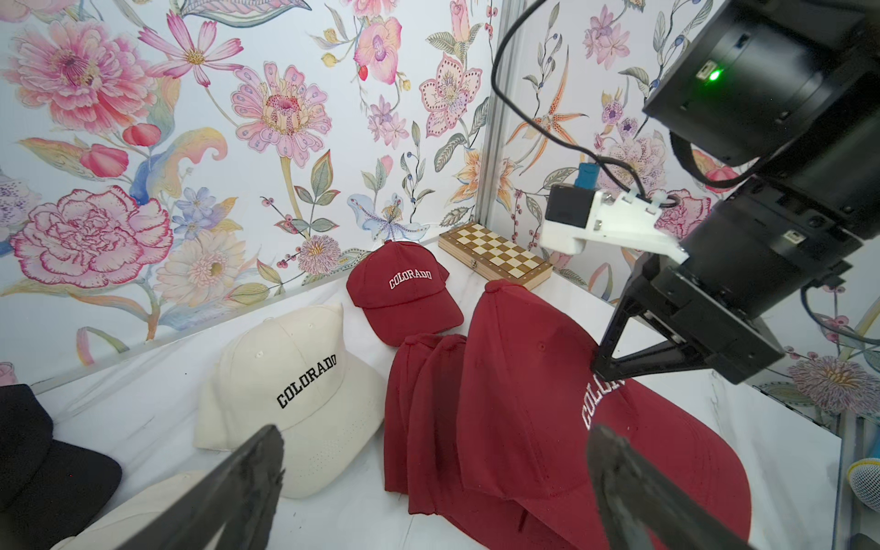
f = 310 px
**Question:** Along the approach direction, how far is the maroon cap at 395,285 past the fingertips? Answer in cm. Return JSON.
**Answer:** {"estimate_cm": 40.2}

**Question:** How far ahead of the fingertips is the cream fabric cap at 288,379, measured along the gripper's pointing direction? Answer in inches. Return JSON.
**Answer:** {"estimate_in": 8.2}

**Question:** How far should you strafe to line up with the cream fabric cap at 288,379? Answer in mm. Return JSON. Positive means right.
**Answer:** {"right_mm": -174}

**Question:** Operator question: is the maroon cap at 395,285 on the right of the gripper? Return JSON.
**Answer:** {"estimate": false}

